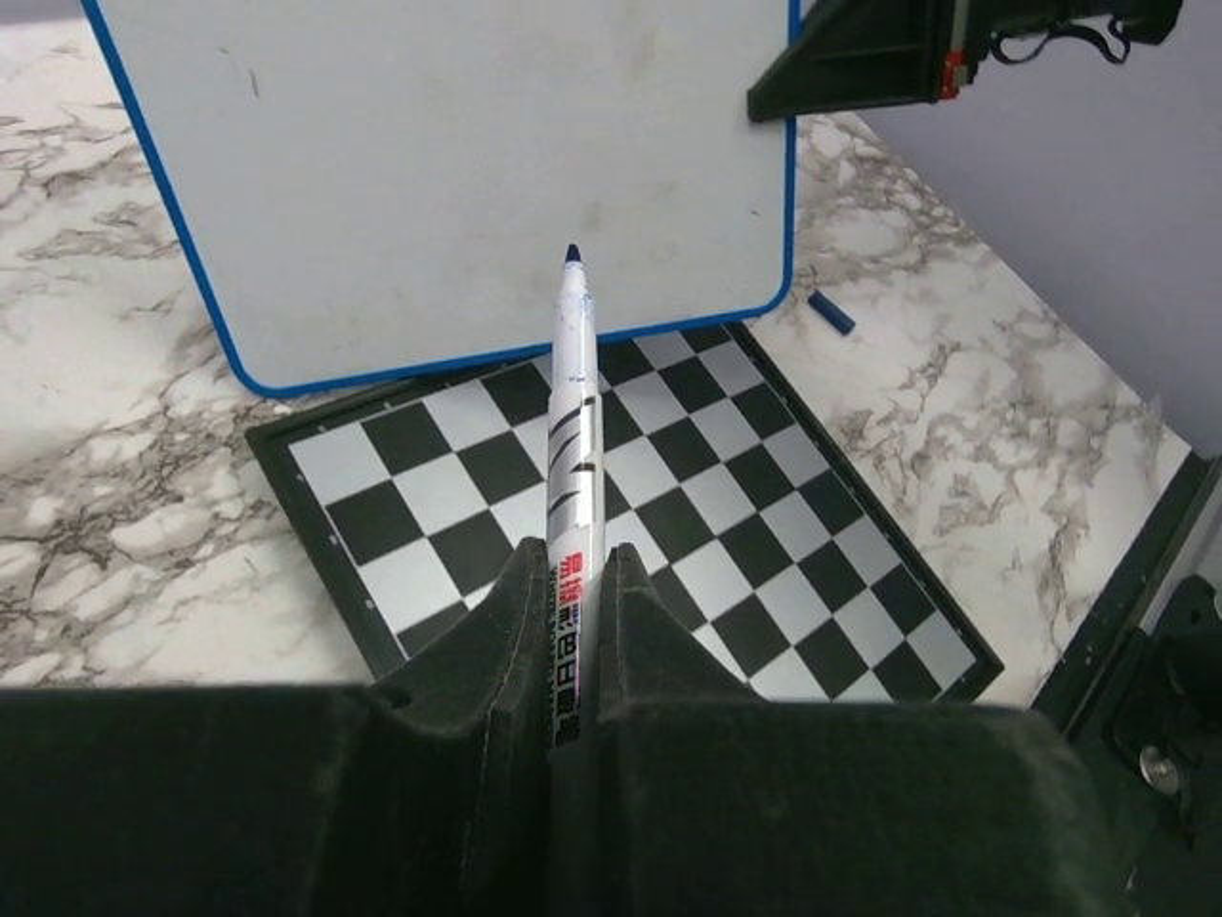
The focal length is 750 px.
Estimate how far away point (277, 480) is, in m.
0.35
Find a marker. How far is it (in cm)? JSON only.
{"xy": [575, 409], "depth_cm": 13.7}
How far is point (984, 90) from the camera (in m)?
0.70
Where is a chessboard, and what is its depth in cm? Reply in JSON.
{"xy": [405, 482], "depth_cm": 37.3}
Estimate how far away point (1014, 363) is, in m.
0.64
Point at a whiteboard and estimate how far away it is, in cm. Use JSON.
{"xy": [379, 170], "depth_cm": 35.0}
